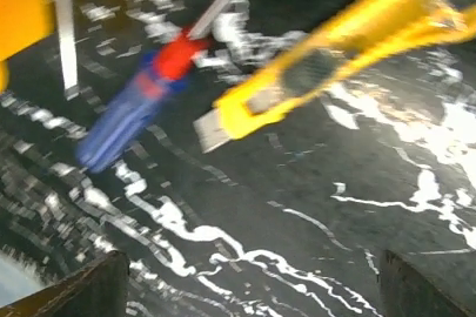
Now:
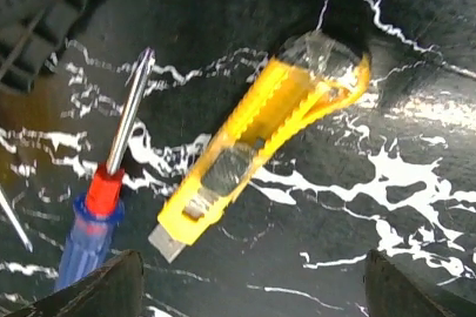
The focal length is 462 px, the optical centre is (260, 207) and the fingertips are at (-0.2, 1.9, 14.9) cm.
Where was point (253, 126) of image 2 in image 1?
[351, 35]
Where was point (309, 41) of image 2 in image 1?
out of view
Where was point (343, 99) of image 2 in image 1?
[457, 33]
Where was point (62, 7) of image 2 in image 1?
out of view
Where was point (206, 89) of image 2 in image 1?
out of view
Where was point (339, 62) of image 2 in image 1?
out of view
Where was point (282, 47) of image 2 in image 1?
out of view
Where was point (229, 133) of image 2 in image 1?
[328, 34]
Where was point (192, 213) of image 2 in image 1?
[253, 107]
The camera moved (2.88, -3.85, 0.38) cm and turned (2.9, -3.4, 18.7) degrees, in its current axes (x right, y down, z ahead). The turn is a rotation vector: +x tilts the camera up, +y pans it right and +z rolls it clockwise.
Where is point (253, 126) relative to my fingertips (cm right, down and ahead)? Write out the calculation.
Match in image 1: (351, 35)
Lens distortion: small
With the camera's turn undone = (351, 35) rotated by (-2.9, 3.4, -18.7) degrees = (321, 35)
Shift in y = 35 - 126 = -91 px
Pixels from centre = 35 - 207 = -172 px
Depth = (focal length × move down - pixels from centre × move ahead) / shift = (462 × (-3.85) - (-172) × 0.38) / (-91) = (-1778.7 - (-65.36)) / (-91) = -1713.34 / (-91) = 18.8 cm
Right of the camera = (x - centre x) × depth / focal length = (253 - 260) × 18.8 / 462 = -0.3 cm
Down from the camera = (y - centre y) × depth / focal length = (126 - 207) × 18.8 / 462 = -3.3 cm
From the fingertips = (right, down, depth) - fingertips = (-0.3, -3.3, 18.8) - (-0.2, 1.9, 14.9) = (-0.1, -5.2, 3.9) cm
If I closed now, would that point be between the fingertips? no
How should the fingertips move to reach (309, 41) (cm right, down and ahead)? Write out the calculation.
Match in image 1: out of view, so can't triangulate
Depth by eye ≈ 15.3 cm
Right of the camera = (x - centre x) × depth / focal length = (309 - 260) × 15.3 / 462 = 1.6 cm
Down from the camera = (y - centre y) × depth / focal length = (41 - 207) × 15.3 / 462 = -5.5 cm
From the fingertips = (right, down, depth) - fingertips = (1.6, -5.5, 15.3) - (-0.2, 1.9, 14.9) = (1.8, -7.4, 0.4) cm
If I closed now, would that point be between the fingertips? no
